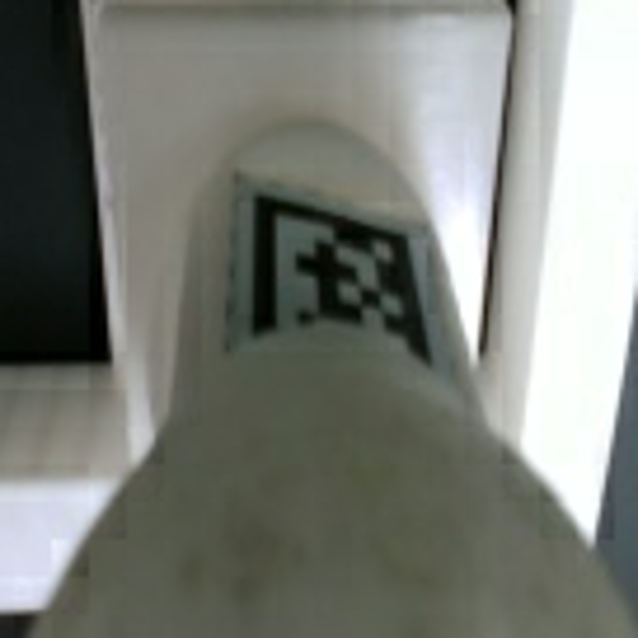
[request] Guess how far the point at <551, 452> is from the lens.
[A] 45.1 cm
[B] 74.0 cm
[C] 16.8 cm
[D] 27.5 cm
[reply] [C] 16.8 cm
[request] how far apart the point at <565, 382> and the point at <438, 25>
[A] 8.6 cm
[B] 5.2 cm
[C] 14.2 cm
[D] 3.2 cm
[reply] [B] 5.2 cm
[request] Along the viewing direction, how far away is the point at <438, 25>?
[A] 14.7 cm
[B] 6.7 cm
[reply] [A] 14.7 cm
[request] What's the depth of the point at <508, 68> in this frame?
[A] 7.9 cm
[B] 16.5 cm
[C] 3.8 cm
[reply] [B] 16.5 cm
